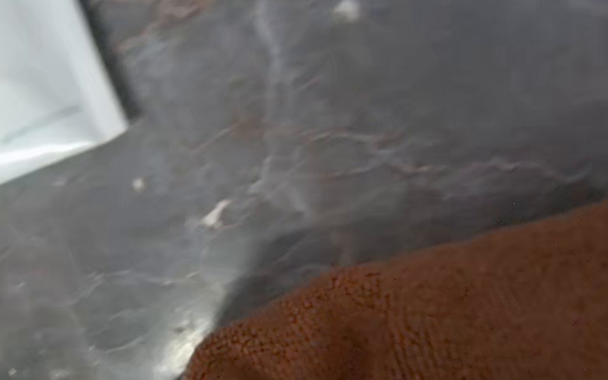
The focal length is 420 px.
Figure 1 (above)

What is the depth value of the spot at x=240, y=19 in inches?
Around 3.6 in

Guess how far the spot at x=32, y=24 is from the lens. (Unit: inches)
Around 3.5 in

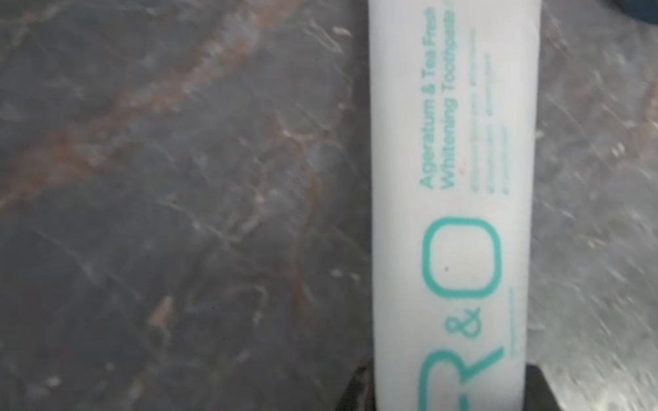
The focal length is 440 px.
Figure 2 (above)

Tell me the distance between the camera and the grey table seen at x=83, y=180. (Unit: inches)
Around 4.6 in

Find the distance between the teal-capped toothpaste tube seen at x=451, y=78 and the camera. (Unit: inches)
Around 3.3 in

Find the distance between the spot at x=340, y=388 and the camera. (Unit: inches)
Around 4.3 in

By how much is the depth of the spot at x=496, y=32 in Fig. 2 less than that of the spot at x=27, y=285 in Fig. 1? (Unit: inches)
0.8 in

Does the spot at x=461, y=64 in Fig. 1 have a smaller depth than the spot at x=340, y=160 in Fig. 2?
Yes

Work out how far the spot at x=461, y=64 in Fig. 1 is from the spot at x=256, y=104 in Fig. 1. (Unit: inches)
Around 1.6 in

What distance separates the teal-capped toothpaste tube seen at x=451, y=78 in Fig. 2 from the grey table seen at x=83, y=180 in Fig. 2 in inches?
Around 3.4 in

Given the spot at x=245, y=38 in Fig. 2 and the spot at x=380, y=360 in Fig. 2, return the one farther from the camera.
The spot at x=245, y=38 in Fig. 2

